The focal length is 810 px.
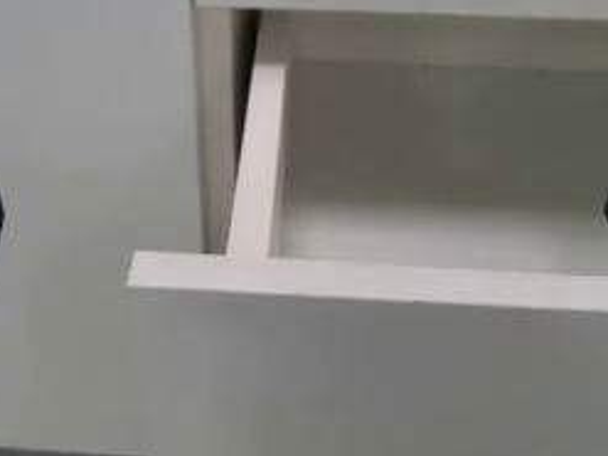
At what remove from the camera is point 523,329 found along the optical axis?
0.928 feet

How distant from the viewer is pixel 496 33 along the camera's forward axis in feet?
2.234

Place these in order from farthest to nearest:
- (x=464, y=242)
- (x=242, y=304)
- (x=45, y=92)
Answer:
1. (x=464, y=242)
2. (x=45, y=92)
3. (x=242, y=304)

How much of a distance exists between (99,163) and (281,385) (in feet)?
0.744

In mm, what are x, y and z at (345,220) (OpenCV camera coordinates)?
(27, -5, 556)

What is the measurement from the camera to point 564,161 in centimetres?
61.5

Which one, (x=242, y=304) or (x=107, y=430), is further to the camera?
(x=107, y=430)

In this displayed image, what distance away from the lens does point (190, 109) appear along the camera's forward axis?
0.451 metres

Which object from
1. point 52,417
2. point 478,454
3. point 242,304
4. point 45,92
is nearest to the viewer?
point 242,304

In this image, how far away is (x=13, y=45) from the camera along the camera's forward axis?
0.428 m

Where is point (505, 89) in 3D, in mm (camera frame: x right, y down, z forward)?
(164, -113, 678)

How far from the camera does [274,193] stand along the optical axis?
370 millimetres

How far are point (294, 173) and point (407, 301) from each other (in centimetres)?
32.1

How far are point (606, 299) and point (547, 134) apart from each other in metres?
0.379

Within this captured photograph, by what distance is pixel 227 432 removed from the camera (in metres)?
0.324

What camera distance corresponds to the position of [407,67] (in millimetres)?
695

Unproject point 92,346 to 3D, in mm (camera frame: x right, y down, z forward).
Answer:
(-154, 86, 575)

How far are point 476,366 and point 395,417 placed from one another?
4.1 cm

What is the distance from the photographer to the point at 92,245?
51.6cm

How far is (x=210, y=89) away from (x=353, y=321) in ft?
0.687

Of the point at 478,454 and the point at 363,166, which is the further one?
the point at 363,166

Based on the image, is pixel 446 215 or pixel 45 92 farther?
pixel 446 215

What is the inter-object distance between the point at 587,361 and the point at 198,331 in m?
0.139
